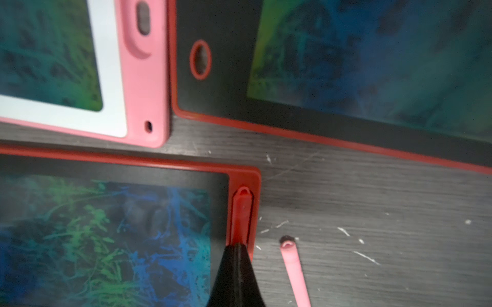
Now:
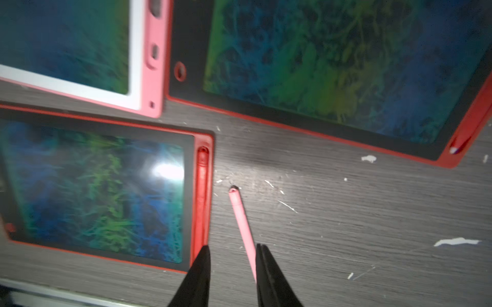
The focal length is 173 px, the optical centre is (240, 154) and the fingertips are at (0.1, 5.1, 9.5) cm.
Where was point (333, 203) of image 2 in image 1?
[438, 251]
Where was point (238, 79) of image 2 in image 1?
[320, 71]
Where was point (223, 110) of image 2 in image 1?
[283, 130]
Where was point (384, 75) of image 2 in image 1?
out of view
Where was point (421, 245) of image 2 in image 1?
out of view
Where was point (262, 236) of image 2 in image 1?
[322, 290]
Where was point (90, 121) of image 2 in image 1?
[43, 158]
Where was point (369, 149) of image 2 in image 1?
out of view
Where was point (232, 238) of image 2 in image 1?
[279, 293]
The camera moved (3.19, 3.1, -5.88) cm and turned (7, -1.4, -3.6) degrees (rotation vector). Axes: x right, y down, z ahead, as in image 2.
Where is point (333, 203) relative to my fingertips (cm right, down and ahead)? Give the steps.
Match in image 1: (438, 251)
Lens distortion: small
Corrected for the turn = (438, 251) rotated by (-7, 1.4, 3.6) degrees = (458, 299)
Disparity in x = 458 - 333 = 125 px
Pixels from centre = 458 - 240 = 218 px
Depth = (focal length * move right - pixels from centre * move ahead) / disparity = (173 * 3.19 - 218 * (-5.88)) / 125 = (551.87 - (-1281.84)) / 125 = 1833.71 / 125 = 14.7 cm
Right of the camera: about 8.0 cm
Down from the camera: about 3.9 cm
From the fingertips = (right, down, depth) - fingertips = (8.0, 3.9, 14.7) - (0.1, 5.1, 9.5) = (7.9, -1.2, 5.2) cm
Would closing now pinch that exact spot? no
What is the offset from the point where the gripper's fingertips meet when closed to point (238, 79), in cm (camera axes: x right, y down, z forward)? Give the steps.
Match in image 1: (320, 71)
Lens distortion: small
Corrected for the turn = (320, 71) rotated by (-7, 1.4, 3.6) degrees = (326, 100)
Disparity in x = 326 - 238 = 88 px
Pixels from centre = 326 - 240 = 86 px
Depth = (focal length * move right - pixels from centre * move ahead) / disparity = (173 * 3.19 - 86 * (-5.88)) / 88 = (551.87 - (-505.68)) / 88 = 1057.55 / 88 = 12.0 cm
Right of the camera: about -0.1 cm
Down from the camera: about -4.8 cm
From the fingertips = (right, down, depth) - fingertips = (-0.1, -4.8, 12.0) - (0.1, 5.1, 9.5) = (-0.2, -9.9, 2.5) cm
Would closing now pinch that exact spot? no
